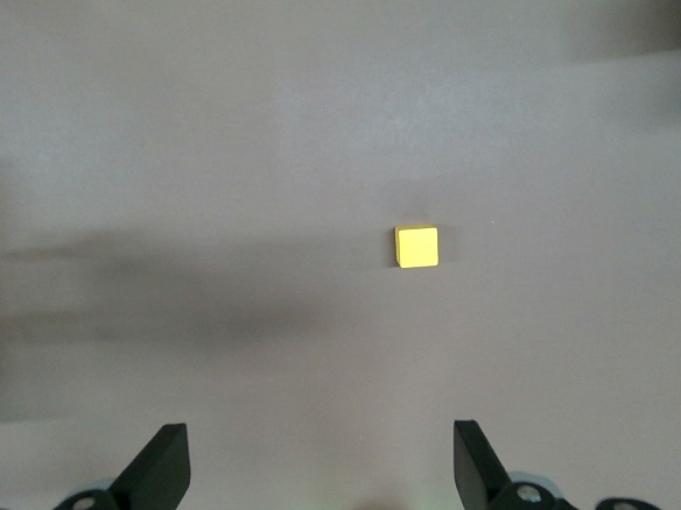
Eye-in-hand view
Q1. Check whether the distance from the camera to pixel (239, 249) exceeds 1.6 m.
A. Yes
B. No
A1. B.

